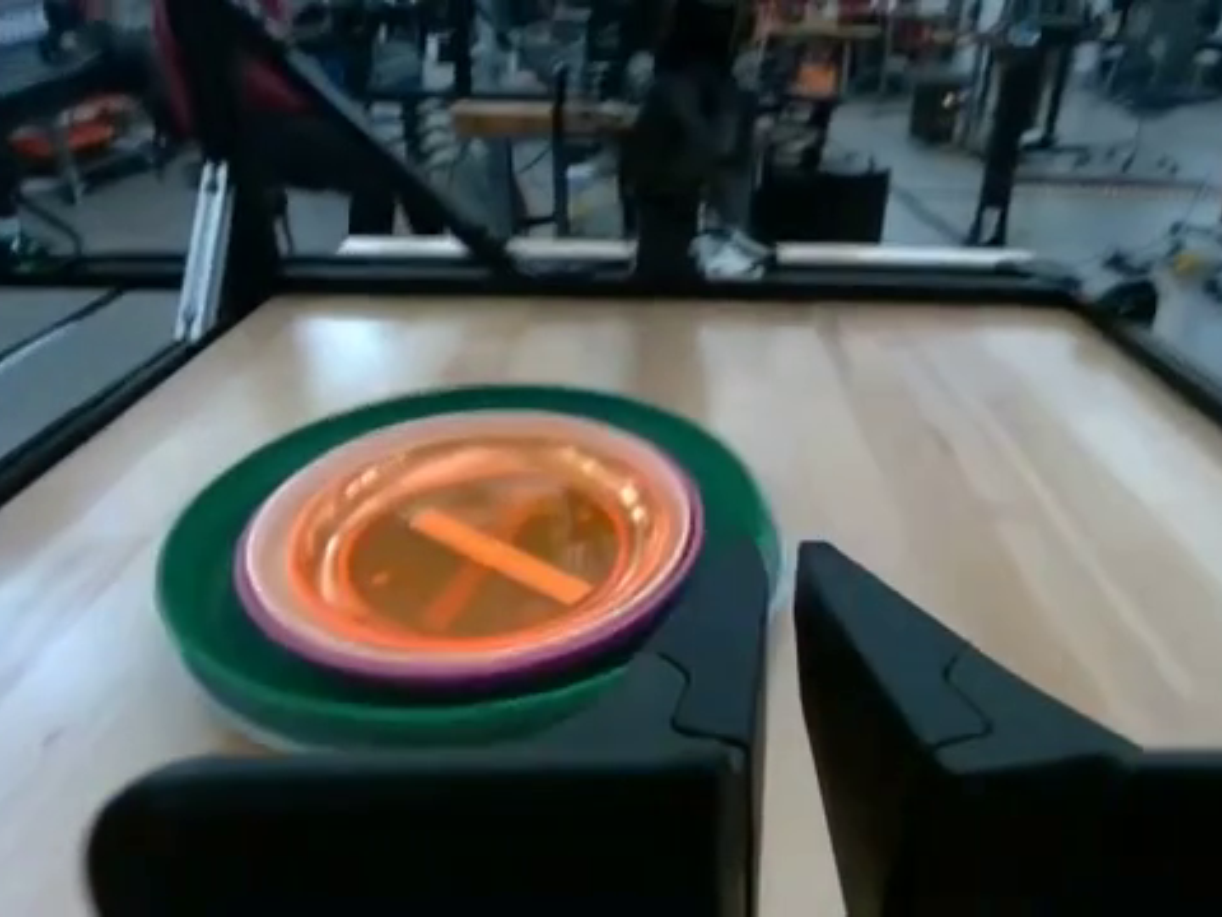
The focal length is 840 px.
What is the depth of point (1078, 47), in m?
4.430
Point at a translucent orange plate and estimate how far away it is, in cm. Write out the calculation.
Pixel: (467, 556)
Edges: (240, 550), (696, 550)
Size in the image = 696 - 240 = 456 px
Real size ≈ 18.1 cm
Distance from the camera = focal length · real size / size in the image = 840 · 18.1 / 456 = 33.3 cm
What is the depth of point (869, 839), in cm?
7.5
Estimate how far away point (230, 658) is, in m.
0.297
